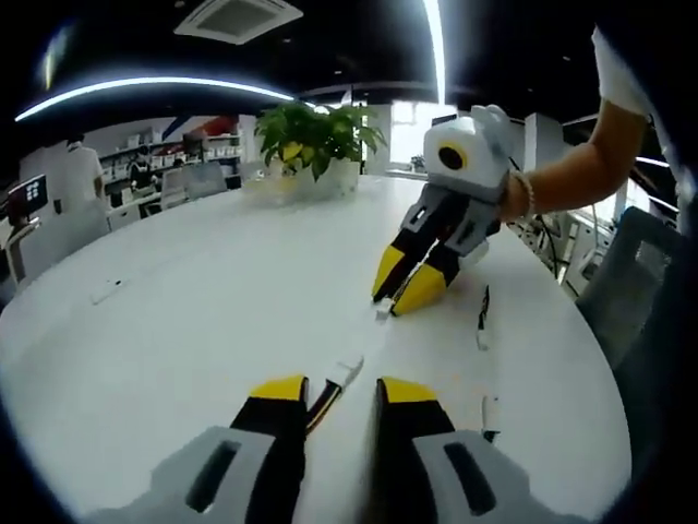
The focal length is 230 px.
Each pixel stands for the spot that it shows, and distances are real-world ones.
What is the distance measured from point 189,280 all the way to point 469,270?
13.62 inches

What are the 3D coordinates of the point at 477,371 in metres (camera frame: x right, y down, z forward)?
(0.088, 0.068, 0.127)

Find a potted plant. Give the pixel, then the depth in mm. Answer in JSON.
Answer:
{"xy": [315, 141], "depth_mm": 539}

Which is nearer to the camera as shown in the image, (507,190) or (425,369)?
(425,369)

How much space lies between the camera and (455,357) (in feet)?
0.46

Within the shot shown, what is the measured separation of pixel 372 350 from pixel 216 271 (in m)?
0.21

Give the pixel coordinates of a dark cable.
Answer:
[335,388]

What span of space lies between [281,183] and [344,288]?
0.48 meters

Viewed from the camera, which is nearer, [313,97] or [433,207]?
[433,207]

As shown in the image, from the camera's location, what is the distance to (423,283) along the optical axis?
0.576 feet

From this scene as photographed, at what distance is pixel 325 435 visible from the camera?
95mm

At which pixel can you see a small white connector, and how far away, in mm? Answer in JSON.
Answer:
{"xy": [382, 310], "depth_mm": 187}

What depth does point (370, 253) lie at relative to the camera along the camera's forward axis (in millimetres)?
302

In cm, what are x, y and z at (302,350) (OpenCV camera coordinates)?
(-3.0, 5.5, 14.9)

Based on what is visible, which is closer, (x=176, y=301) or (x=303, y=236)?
(x=176, y=301)

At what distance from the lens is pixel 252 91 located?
3.69 meters

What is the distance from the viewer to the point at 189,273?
24.2 centimetres

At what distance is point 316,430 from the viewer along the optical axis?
9.7 centimetres

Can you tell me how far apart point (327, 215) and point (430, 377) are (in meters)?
0.41

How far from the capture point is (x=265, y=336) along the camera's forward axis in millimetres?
159

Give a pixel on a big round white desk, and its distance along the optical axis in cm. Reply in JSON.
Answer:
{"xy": [164, 317], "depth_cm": 16.5}
